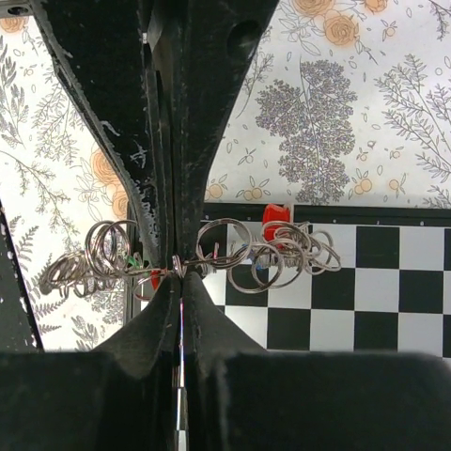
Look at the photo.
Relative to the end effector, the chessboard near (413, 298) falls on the right.
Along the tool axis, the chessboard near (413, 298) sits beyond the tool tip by 8.9 centimetres.
